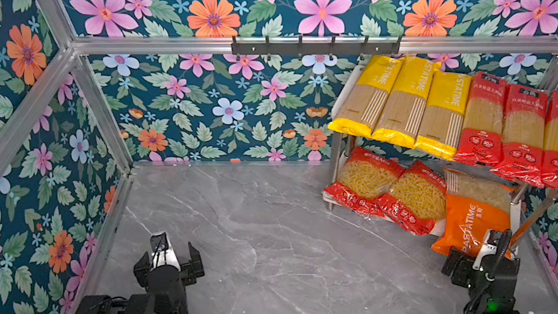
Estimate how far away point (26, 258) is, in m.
0.85
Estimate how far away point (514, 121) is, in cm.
78.5
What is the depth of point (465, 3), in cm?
88.5
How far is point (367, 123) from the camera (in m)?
0.79
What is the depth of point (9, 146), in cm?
74.0
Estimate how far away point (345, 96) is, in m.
0.87
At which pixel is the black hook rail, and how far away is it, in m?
(299, 49), 0.940 m
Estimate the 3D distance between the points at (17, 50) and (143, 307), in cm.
64.0
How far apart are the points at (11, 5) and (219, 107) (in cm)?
49.7
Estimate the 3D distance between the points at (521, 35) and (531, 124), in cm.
29.8
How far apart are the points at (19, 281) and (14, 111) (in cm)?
34.9
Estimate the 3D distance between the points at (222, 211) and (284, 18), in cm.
53.4
